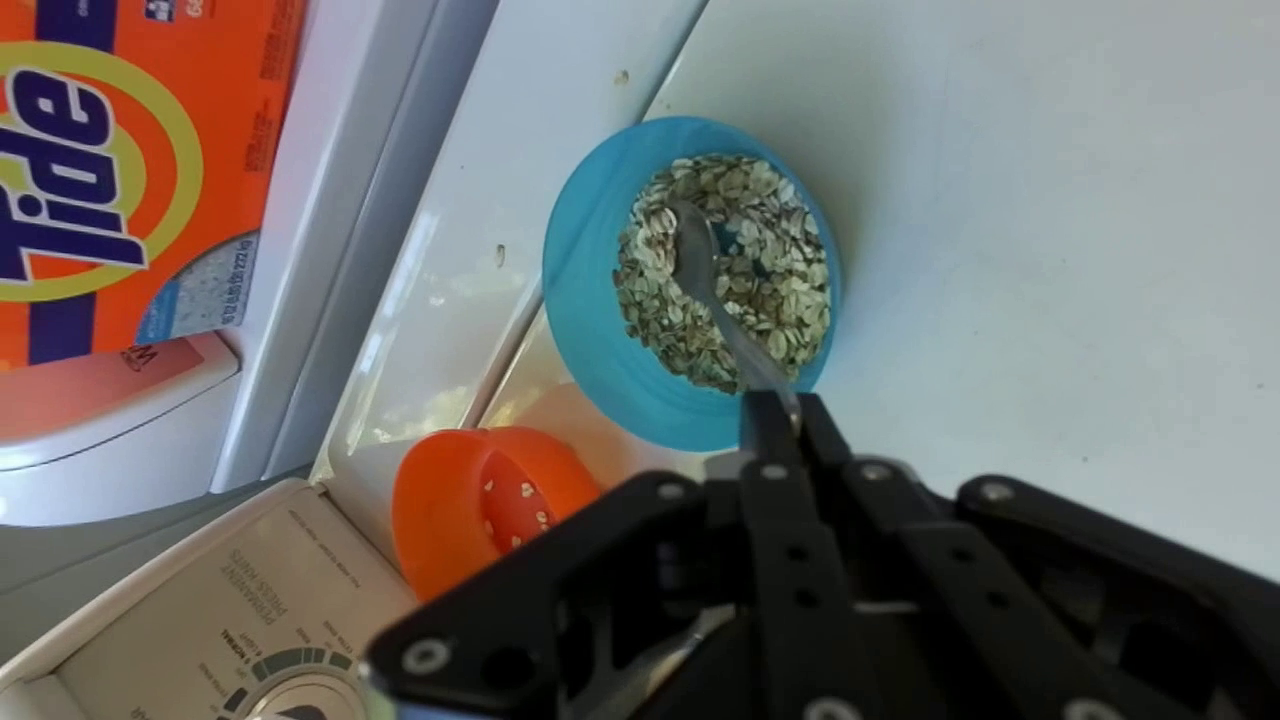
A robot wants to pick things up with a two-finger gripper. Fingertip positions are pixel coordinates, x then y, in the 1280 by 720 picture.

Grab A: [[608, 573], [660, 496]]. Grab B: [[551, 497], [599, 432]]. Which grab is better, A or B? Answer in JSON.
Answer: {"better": "B", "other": "misses"}

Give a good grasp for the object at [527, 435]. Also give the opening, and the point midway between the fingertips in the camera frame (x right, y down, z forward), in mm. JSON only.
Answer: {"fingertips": [[514, 475], [566, 394]], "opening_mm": 59, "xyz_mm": [-52, 36, 356]}

